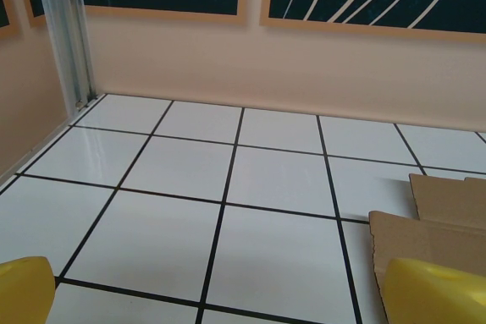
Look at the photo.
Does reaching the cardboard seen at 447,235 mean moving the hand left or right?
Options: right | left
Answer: right
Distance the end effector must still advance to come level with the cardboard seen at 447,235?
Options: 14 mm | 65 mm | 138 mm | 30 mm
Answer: 138 mm
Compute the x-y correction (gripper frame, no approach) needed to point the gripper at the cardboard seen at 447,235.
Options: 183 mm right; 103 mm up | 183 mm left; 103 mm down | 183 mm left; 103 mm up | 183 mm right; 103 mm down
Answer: 183 mm right; 103 mm down
